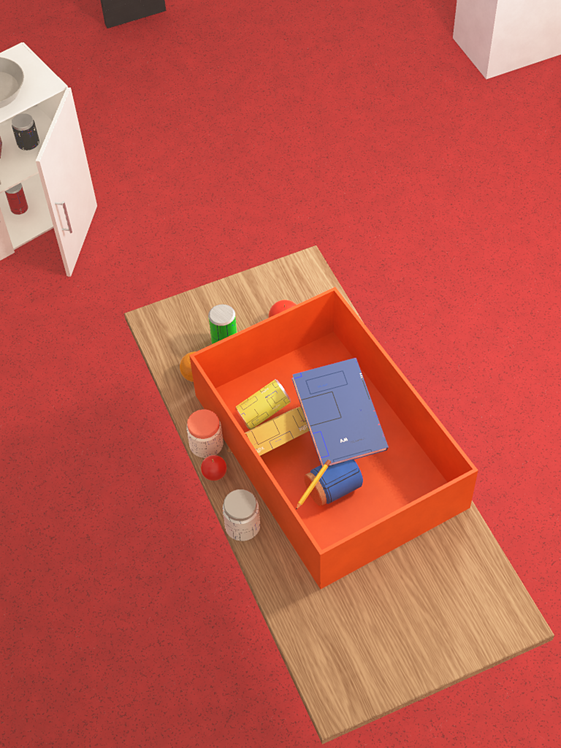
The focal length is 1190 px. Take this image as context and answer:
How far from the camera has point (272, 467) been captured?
9.202ft

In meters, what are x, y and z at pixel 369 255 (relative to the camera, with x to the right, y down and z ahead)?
(0.320, -0.428, 4.295)

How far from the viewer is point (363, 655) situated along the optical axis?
2536mm

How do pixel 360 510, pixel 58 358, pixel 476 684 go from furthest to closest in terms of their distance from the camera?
pixel 58 358 > pixel 476 684 > pixel 360 510

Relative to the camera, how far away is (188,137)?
466.7 cm

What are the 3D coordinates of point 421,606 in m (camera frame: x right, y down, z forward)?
(0.307, 0.508, 2.596)

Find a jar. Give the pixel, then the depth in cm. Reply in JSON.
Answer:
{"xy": [204, 433], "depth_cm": 275.0}

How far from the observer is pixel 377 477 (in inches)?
109.48

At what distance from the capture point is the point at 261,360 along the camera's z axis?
9.686 feet

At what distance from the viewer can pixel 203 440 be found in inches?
108.68

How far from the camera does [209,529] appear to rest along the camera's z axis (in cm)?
367.9

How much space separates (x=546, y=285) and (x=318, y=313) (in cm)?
152.6

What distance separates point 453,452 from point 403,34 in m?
2.828

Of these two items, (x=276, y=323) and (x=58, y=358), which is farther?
(x=58, y=358)

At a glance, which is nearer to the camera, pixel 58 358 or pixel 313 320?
pixel 313 320

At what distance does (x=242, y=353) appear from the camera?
2.885m

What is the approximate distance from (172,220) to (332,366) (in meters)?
1.814

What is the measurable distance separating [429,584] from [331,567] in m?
0.232
